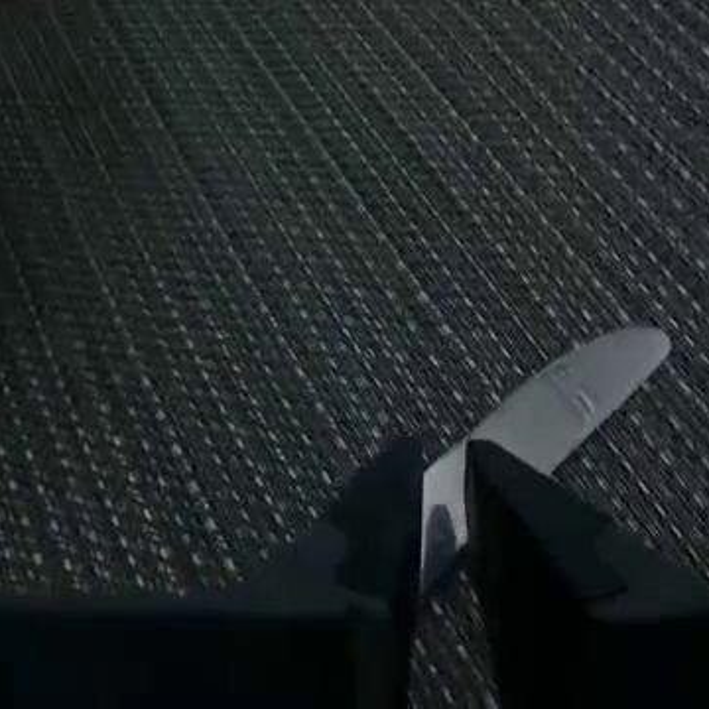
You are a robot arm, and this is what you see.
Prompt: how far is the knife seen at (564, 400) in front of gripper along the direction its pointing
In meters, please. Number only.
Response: 0.043

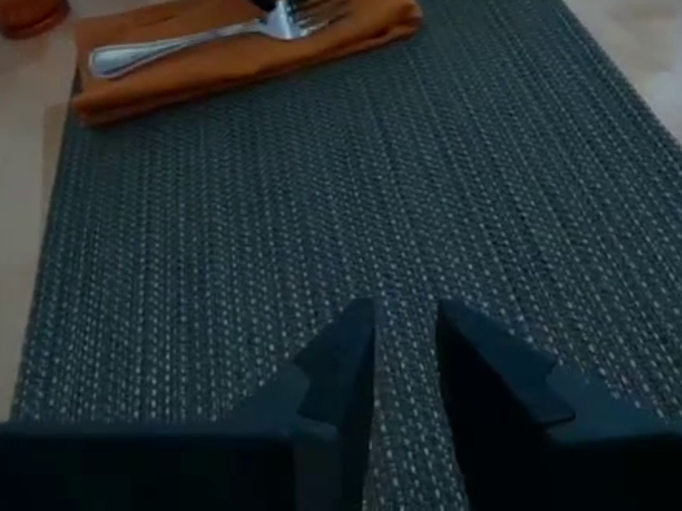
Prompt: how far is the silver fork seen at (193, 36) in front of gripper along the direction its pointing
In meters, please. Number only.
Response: 0.301

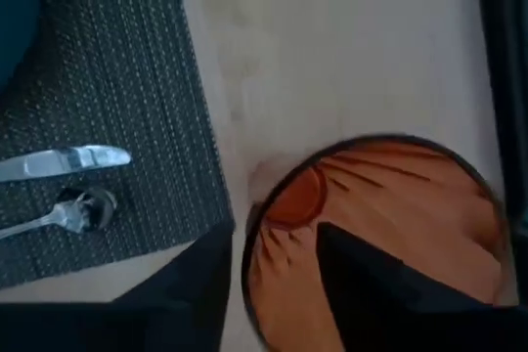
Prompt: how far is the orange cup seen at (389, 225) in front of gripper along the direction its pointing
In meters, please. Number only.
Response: 0.140

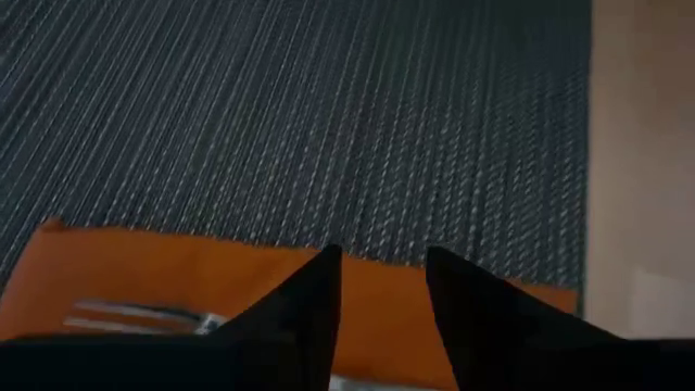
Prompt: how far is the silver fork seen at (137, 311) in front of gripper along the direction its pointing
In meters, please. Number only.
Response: 0.036

